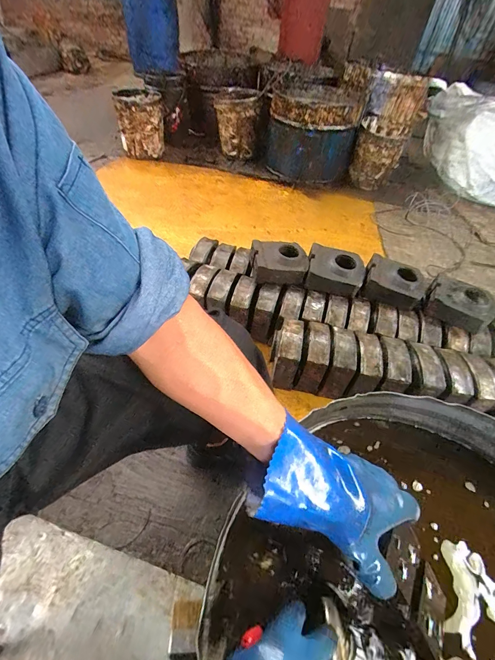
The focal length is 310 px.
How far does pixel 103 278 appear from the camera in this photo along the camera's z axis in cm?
25.9

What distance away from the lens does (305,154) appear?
6.955ft

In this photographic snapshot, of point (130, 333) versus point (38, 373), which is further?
point (130, 333)

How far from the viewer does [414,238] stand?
1798 millimetres

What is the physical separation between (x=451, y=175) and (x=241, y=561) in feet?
8.816

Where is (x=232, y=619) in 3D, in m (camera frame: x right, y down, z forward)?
(-0.019, 0.362, 0.392)

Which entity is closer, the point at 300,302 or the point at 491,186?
the point at 300,302

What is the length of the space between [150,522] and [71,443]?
1.443ft

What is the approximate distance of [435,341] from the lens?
3.203 ft

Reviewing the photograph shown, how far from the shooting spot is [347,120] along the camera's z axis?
7.138ft

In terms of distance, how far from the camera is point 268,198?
198.8 cm

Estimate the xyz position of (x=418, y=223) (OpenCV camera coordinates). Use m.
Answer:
(1.027, -0.637, 1.877)

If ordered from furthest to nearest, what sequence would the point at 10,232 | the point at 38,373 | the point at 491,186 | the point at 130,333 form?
1. the point at 491,186
2. the point at 130,333
3. the point at 38,373
4. the point at 10,232

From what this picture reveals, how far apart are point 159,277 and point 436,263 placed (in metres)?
1.722

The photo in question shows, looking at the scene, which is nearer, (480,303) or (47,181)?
(47,181)

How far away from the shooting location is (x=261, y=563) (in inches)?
16.87

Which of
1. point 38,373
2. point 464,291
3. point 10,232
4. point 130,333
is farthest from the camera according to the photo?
point 464,291

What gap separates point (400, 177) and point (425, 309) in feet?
6.121

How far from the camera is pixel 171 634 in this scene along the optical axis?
57.6cm

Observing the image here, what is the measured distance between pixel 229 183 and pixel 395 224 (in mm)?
1066

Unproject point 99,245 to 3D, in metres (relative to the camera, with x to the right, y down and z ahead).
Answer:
(-0.117, -0.068, 0.249)

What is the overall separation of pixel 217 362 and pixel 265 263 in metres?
0.794

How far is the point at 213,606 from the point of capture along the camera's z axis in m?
0.402
